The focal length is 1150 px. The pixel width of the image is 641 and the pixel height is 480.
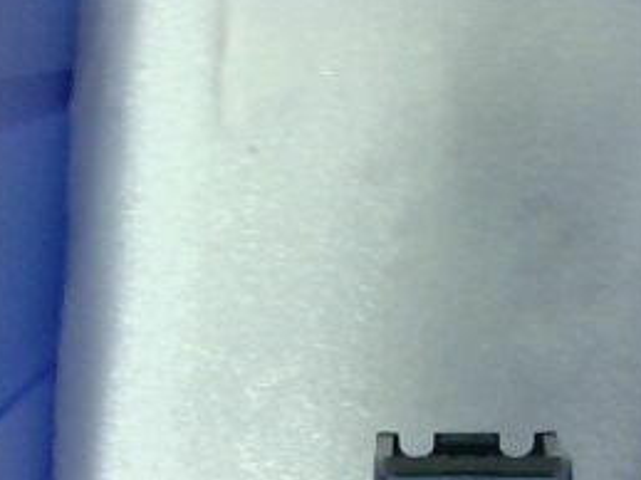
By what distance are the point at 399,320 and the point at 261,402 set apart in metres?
0.045

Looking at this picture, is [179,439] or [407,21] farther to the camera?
[179,439]

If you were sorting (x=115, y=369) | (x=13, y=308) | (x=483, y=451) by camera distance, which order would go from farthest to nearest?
(x=115, y=369)
(x=13, y=308)
(x=483, y=451)

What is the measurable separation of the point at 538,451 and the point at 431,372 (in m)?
0.135

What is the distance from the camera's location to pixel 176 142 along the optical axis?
31.0cm

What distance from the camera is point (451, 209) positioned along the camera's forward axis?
0.305 m

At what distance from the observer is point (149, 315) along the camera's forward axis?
31.9cm

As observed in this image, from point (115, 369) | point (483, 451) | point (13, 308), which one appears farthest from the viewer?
point (115, 369)

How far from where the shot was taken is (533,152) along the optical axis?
30.1 cm

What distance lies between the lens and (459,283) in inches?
12.17

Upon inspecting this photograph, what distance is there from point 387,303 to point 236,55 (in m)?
0.078

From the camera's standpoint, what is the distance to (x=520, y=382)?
1.026ft

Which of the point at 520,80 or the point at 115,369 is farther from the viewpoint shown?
the point at 115,369

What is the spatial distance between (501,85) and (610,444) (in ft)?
0.338

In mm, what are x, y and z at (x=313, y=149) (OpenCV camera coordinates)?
(-2, -24, 307)

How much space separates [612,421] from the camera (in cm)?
31.3

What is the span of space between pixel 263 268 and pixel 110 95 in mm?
62

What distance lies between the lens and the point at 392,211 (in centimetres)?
30.7

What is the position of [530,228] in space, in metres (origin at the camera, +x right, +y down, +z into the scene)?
(0.056, -0.003, 0.304)

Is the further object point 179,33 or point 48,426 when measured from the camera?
point 48,426

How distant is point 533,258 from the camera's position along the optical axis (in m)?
0.306

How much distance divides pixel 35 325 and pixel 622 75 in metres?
0.169

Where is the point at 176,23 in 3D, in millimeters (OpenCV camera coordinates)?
(-38, -58, 305)
